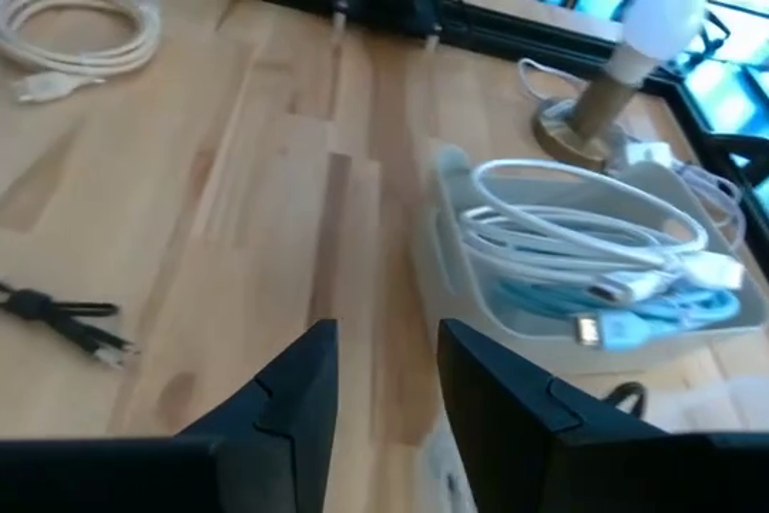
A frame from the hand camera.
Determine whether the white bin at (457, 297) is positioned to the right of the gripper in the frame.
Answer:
yes
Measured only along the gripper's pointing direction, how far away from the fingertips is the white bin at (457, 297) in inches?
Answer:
around 5.4 in
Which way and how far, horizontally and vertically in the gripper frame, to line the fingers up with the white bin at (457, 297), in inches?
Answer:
right by 1.9 in and down by 2.2 in
